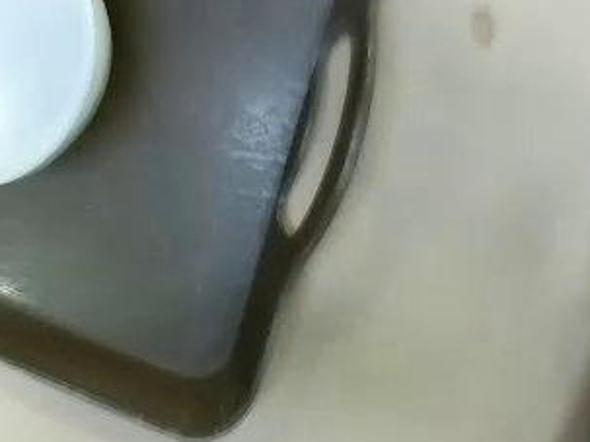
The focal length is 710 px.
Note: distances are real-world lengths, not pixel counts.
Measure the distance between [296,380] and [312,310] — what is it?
0.034 m

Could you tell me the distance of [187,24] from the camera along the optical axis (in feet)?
1.002

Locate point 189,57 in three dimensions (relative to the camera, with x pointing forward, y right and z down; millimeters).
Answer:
(307, -46, -73)

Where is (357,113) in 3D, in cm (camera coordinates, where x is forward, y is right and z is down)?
(26.3, 2.3, -4.0)

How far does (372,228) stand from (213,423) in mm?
110

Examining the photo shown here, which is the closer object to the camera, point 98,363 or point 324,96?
point 324,96

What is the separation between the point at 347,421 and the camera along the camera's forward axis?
31.3 centimetres

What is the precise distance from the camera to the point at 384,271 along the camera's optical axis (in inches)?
11.89

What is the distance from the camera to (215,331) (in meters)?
0.319

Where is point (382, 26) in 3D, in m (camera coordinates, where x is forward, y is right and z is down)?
(0.291, 0.037, -0.082)

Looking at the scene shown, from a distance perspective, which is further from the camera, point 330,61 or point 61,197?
point 61,197

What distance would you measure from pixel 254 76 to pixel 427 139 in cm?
7.8

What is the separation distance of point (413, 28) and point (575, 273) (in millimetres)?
123

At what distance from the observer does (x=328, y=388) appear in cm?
31.3

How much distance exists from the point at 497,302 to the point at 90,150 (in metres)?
0.196

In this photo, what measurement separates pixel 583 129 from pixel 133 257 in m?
0.207

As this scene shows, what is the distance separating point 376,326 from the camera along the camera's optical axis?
1.000 feet

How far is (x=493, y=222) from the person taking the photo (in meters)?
0.289

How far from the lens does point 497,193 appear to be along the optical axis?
0.945ft

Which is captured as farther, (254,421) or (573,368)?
(254,421)

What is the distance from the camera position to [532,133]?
0.282m
